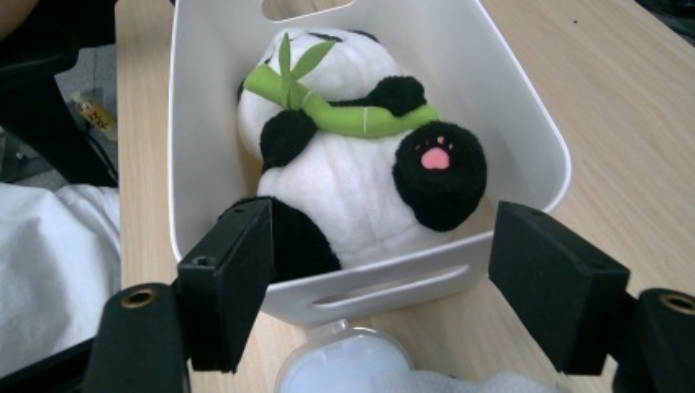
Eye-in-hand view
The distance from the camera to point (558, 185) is 156 mm.
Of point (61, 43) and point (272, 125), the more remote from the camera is point (61, 43).
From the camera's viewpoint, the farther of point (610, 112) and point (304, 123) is point (610, 112).
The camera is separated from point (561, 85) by 357 mm.
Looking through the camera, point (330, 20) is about 328 mm away.
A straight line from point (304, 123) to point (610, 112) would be 302 mm long.
